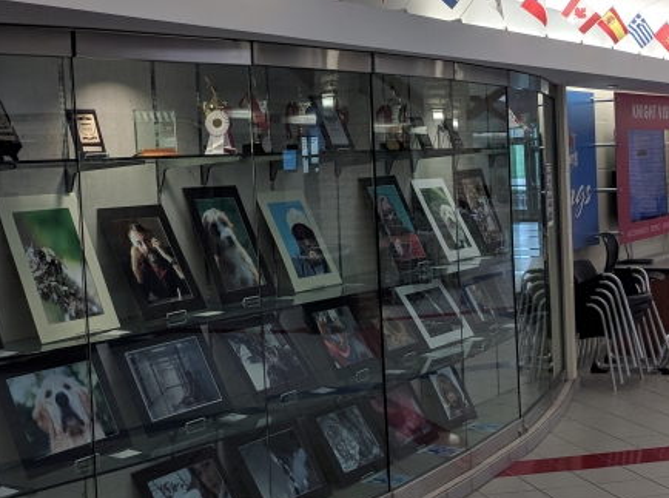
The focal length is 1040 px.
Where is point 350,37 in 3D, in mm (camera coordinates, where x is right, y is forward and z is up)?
(71, 4670, 949)

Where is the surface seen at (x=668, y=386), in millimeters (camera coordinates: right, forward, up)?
(2594, 8174, -1069)

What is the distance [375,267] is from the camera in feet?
17.3

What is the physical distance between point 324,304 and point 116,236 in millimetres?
1254

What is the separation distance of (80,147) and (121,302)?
637 millimetres

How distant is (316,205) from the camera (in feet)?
16.2

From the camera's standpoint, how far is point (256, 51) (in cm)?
443

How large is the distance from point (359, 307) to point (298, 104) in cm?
108

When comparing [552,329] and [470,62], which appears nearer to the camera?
[470,62]

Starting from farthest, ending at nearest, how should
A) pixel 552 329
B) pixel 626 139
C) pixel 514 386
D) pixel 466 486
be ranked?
1. pixel 626 139
2. pixel 552 329
3. pixel 514 386
4. pixel 466 486

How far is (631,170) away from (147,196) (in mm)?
6317

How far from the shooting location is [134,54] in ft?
12.9

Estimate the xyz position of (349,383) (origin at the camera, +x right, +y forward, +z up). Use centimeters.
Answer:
(7, 508, -66)

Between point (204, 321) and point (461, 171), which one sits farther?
point (461, 171)

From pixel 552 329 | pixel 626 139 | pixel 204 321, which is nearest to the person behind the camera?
pixel 204 321

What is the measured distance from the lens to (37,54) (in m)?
3.59

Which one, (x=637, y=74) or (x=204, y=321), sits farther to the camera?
(x=637, y=74)

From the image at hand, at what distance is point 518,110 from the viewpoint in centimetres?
686

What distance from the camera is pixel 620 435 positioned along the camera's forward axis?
6.71 metres

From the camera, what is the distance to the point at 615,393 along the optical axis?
800 cm

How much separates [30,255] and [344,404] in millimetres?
1873

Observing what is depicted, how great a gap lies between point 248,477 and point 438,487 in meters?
1.36

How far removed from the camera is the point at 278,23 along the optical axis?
4.22 metres
